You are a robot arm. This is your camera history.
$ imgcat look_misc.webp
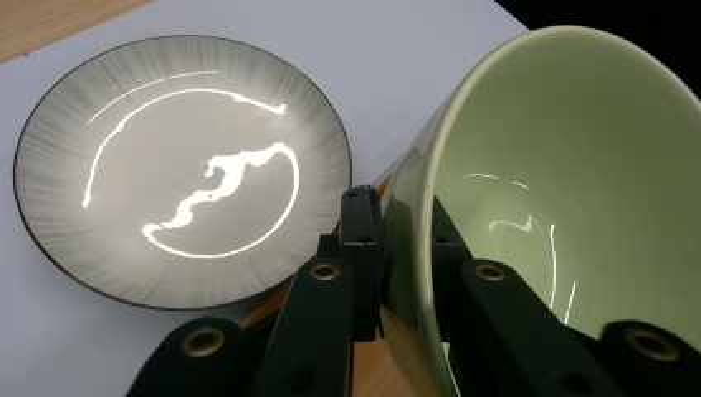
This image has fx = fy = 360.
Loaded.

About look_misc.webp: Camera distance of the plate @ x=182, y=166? 230 mm
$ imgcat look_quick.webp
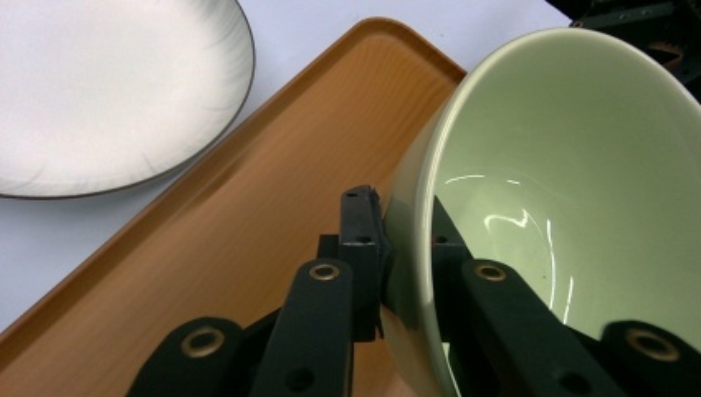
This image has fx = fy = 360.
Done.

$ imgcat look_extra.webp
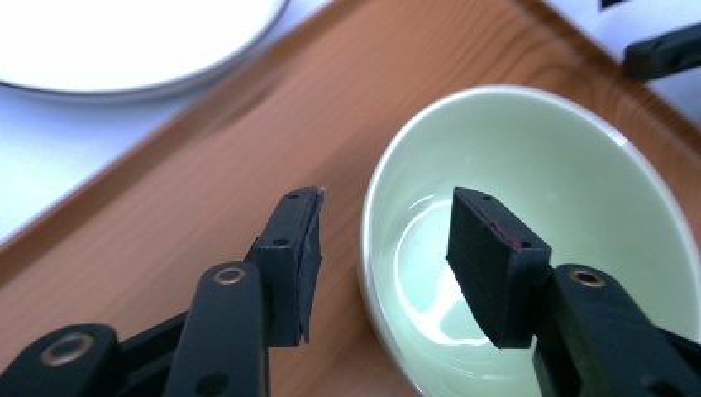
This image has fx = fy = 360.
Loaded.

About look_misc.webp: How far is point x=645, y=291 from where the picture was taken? 141 mm
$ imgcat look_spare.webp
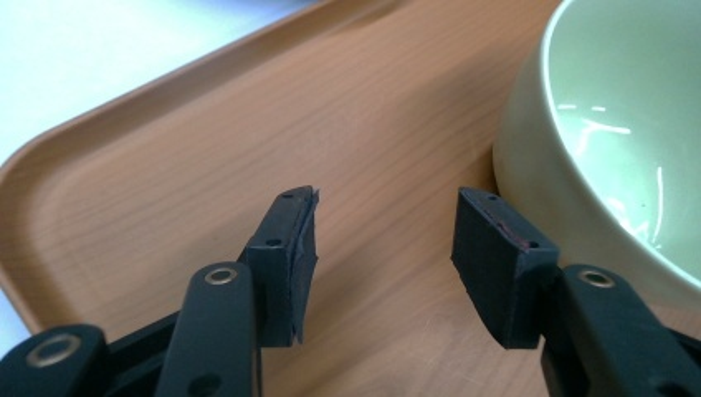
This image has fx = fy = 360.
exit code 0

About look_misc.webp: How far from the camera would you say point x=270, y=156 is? 247 mm
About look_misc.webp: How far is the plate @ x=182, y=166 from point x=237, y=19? 147 mm
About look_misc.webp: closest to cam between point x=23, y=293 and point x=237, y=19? point x=23, y=293
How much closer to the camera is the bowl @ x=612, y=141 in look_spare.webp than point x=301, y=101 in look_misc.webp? 81 mm
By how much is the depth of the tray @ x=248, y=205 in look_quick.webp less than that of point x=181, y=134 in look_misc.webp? 32 mm
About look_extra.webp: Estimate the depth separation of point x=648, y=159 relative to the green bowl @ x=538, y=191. 62 mm
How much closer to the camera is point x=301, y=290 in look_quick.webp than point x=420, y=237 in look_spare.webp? 83 mm
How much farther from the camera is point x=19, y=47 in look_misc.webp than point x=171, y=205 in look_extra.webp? 89 mm
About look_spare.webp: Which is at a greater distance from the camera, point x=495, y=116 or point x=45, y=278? point x=495, y=116
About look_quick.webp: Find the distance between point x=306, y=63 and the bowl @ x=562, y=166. 180 mm
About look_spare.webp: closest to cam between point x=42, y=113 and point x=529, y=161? point x=529, y=161
